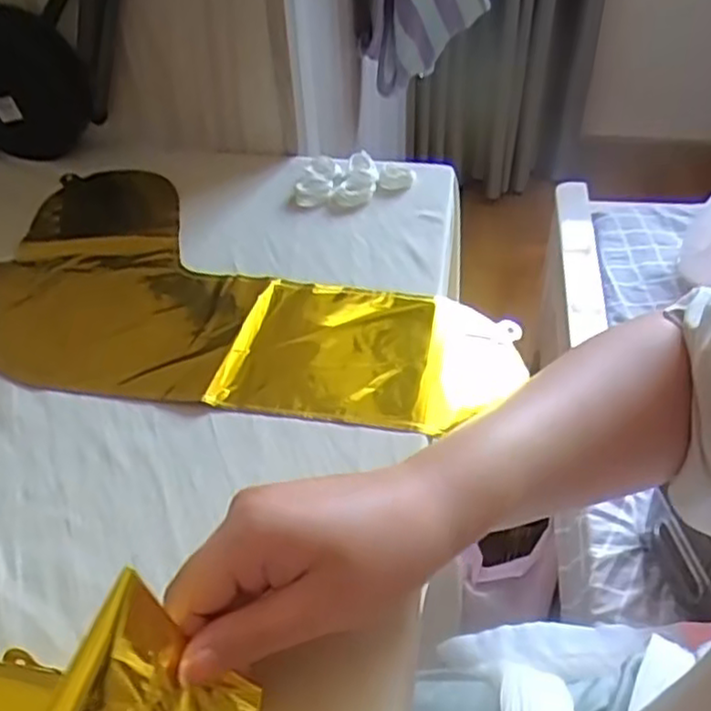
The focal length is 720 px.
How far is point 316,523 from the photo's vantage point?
0.273m

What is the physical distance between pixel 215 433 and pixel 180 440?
2.0 cm

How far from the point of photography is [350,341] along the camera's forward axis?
1.514ft

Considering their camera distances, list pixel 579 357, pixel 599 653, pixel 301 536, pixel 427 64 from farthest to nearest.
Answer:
pixel 427 64, pixel 599 653, pixel 579 357, pixel 301 536

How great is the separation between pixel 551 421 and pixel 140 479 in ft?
0.722

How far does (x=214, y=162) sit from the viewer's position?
25.37 inches

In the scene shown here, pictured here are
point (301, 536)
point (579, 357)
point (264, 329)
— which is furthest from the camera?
point (264, 329)

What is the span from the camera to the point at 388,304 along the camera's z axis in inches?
18.91

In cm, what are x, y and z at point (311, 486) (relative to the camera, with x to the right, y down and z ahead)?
(-1.8, 5.5, 29.6)

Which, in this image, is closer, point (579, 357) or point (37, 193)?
point (579, 357)

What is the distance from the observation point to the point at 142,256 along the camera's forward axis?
52.8cm

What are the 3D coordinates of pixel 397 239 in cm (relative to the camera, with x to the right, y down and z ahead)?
(3.1, -8.5, 53.7)

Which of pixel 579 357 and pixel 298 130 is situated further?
pixel 298 130

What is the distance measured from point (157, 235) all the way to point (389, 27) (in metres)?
0.486

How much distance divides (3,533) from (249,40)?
406mm

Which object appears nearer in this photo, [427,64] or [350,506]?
[350,506]

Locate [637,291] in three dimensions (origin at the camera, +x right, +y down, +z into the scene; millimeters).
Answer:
(408, -91, 1043)

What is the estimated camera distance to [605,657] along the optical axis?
0.582m

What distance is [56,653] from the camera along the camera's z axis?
0.313m

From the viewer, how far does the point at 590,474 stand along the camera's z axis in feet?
1.215

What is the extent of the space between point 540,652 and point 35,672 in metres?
0.438

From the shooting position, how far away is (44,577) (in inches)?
13.57

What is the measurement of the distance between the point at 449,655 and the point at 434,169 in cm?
42.5
